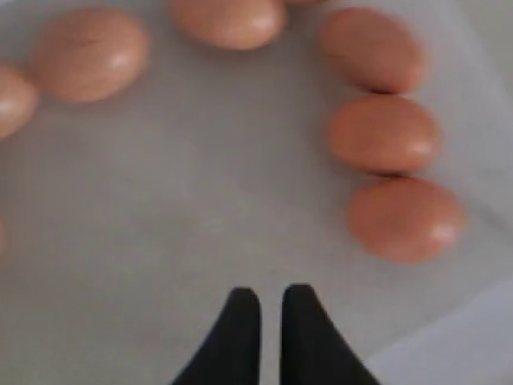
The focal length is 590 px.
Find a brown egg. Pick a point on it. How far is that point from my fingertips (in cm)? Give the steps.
Where the fingertips would meet: at (271, 328), depth ≈ 12.0 cm
Brown egg: at (92, 53), depth ≈ 27.6 cm
Ahead = object depth - fingertip depth = 27.6 - 12.0 = 15.6 cm
Right of the fingertips ≈ -8.5 cm
Down from the fingertips ≈ -8.8 cm
Straight-line distance = √(ahead² + right² + down²) = √(15.6² + (-8.5)² + (-8.8)²) = 19.8 cm
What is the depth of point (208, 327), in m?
0.31
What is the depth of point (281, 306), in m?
0.11
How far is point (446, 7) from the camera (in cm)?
36.5
